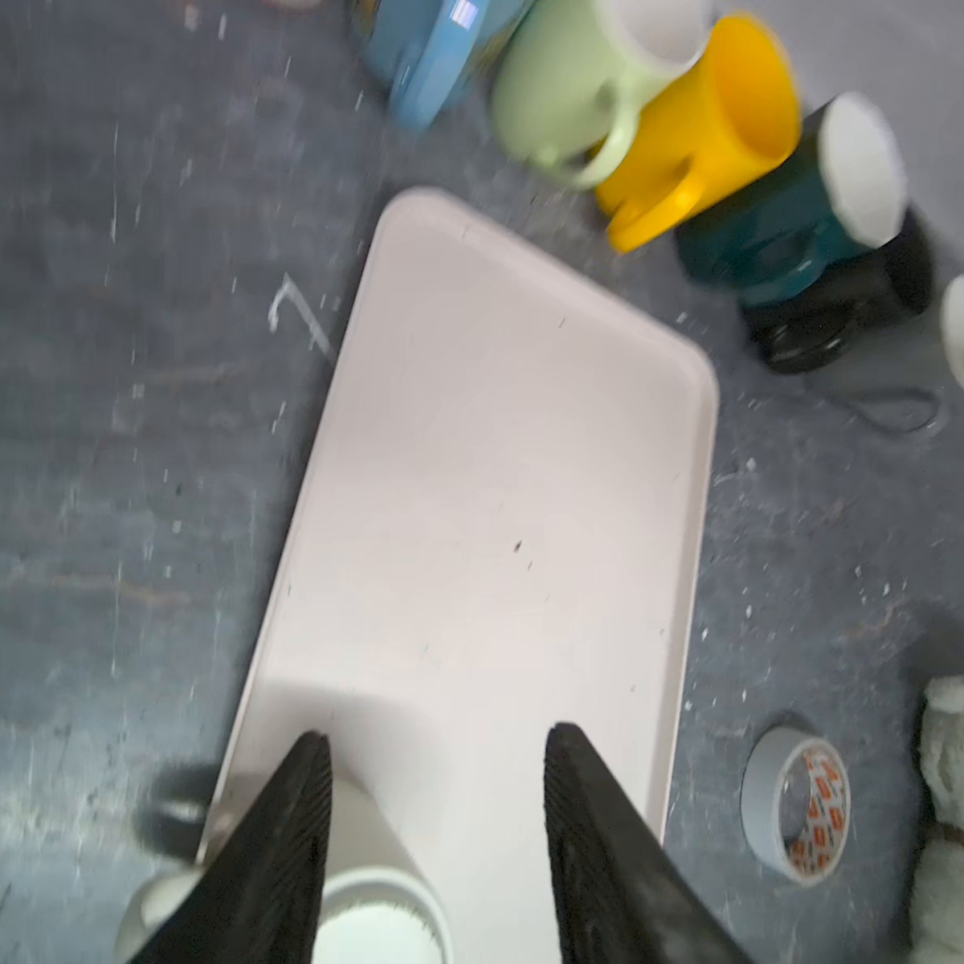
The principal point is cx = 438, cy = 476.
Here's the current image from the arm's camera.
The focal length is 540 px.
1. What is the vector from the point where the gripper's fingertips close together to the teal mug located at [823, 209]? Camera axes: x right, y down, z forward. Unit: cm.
(22.1, -18.4, 21.7)
